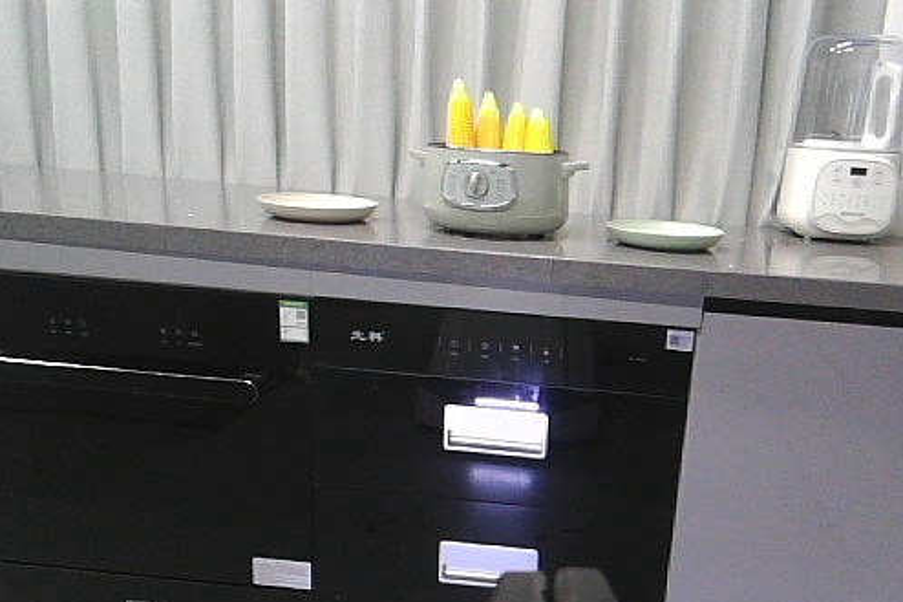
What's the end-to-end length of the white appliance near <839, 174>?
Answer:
It's about 36.9 centimeters long.
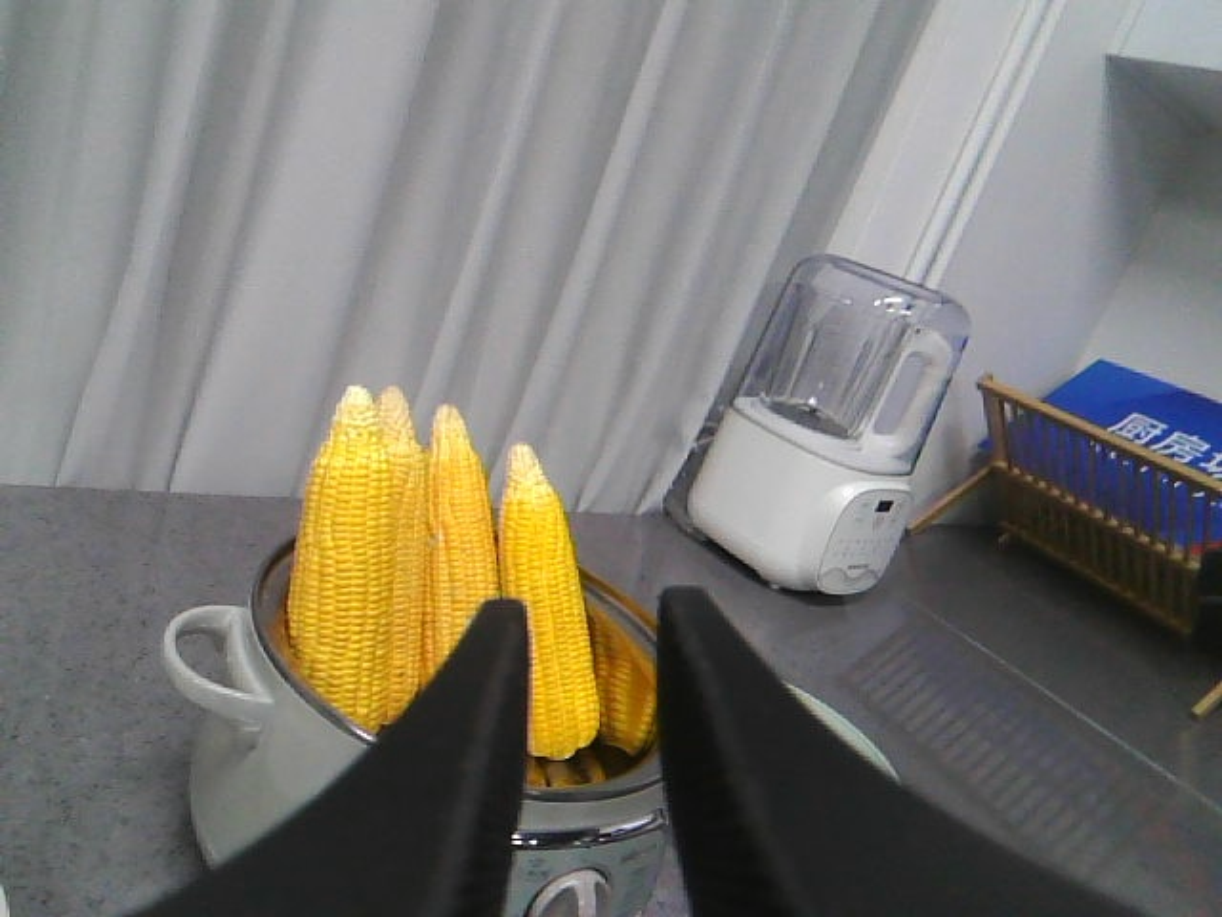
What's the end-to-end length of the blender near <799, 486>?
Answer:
It's about 36.6 centimeters long.
